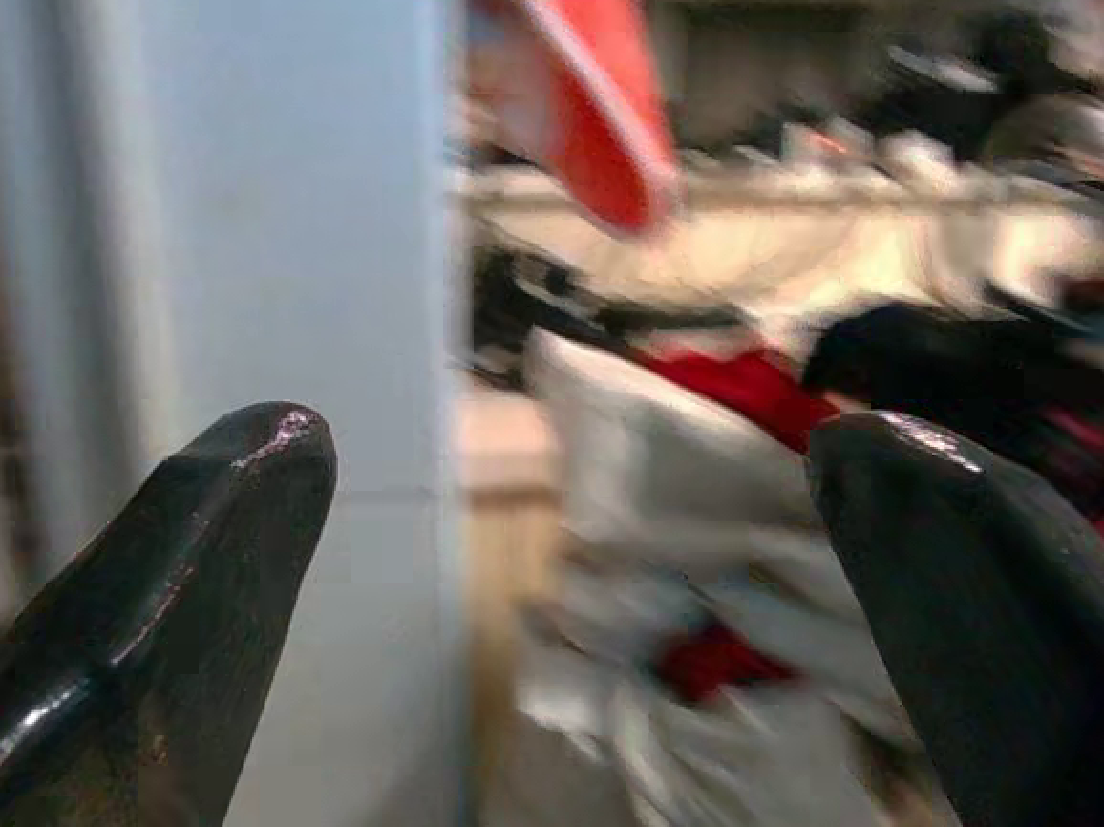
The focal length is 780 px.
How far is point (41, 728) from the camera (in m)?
0.052
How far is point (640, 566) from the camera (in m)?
0.356
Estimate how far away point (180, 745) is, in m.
0.064
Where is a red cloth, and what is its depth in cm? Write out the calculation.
Location: (715, 659)
Edge pixels: (713, 625), (728, 684)
Apparent size = √((728 − 713)² + (684 − 625)²) = 61 px
True size ≈ 2.5 cm
Depth = focal length × true size / apparent size = 780 × 2.5 / 61 = 32.0 cm
